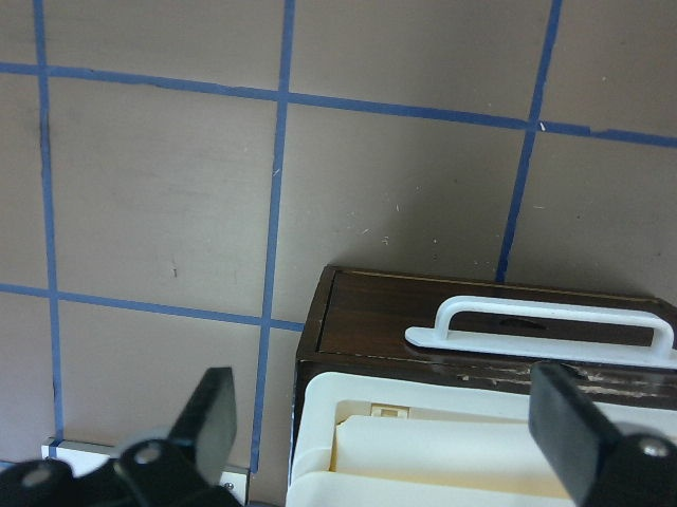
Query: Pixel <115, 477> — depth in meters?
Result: 0.094 metres
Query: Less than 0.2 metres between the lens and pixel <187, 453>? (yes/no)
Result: yes
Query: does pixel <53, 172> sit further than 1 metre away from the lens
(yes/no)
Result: no
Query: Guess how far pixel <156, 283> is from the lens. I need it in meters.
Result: 0.537 metres
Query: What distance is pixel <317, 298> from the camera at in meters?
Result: 0.422 metres
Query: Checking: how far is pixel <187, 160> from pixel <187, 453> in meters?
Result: 0.434 metres
